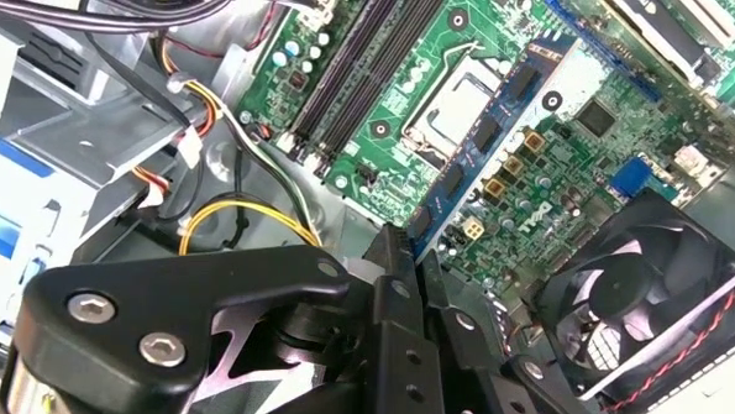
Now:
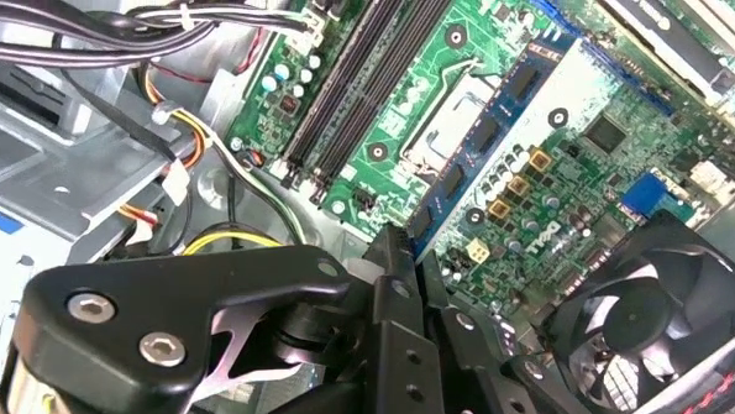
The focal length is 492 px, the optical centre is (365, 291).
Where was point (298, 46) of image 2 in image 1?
[309, 22]
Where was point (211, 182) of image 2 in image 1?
[219, 155]
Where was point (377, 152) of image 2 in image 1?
[380, 129]
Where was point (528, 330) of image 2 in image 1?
[518, 305]
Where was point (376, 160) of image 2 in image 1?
[378, 136]
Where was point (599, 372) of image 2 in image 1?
[584, 341]
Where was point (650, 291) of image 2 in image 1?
[633, 263]
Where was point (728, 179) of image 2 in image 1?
[709, 163]
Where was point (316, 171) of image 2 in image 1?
[321, 145]
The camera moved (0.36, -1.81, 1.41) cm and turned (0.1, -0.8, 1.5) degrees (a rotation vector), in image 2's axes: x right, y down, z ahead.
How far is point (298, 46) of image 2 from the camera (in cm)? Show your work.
Same point in image 1: (309, 22)
Lens distortion: small
With the camera's turn undone = (309, 22) rotated by (-0.1, 0.8, -1.5) degrees = (309, 25)
Parallax in y = 25 - 46 = -21 px
Pixels from centre = 25 - 291 = -266 px
Depth = (focal length · move down - pixels from centre · move ahead) / parallax = (492 · (-1.81) - (-266) · 1.41) / (-21) = (-890.52 - (-375.06)) / (-21) = -515.46 / (-21) = 24.5 cm
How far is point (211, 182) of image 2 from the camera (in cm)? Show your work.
Same point in image 1: (219, 155)
Lens distortion: small
With the camera's turn undone = (219, 155) rotated by (-0.1, 0.8, -1.5) degrees = (223, 160)
Parallax in y = 160 - 182 = -22 px
Pixels from centre = 160 - 291 = -131 px
Depth = (focal length · move down - pixels from centre · move ahead) / parallax = (492 · (-1.81) - (-131) · 1.41) / (-22) = (-890.52 - (-184.71)) / (-22) = -705.81 / (-22) = 32.1 cm
